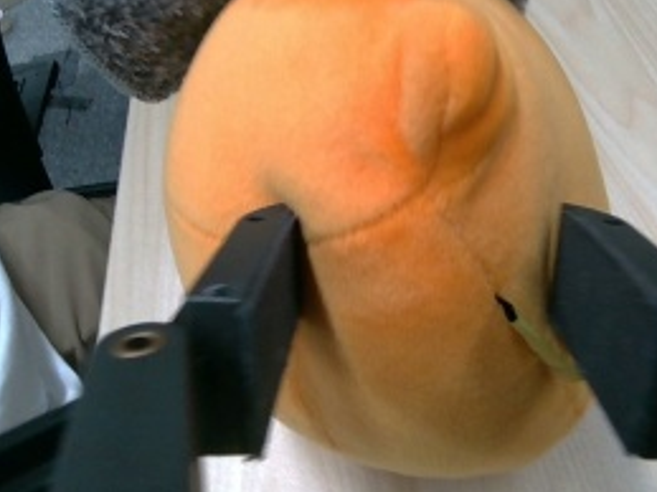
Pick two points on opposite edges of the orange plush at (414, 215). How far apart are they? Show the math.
True span ~ 7.6 cm
Opposite edges: (166, 196), (555, 226)
Span in the image = sqrt((555 - 166)**2 + (226 - 196)**2) = 390 px
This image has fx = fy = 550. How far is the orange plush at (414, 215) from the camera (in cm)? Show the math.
Depth = focal length * true span / span in the image = 550 * 7.6 / 390 = 10.7 cm
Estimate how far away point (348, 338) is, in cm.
9.2
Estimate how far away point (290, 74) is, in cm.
11.2
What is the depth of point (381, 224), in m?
0.086
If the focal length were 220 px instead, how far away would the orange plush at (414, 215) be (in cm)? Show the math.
Depth = focal length * true span / span in the image = 220 * 7.6 / 390 = 4.3 cm
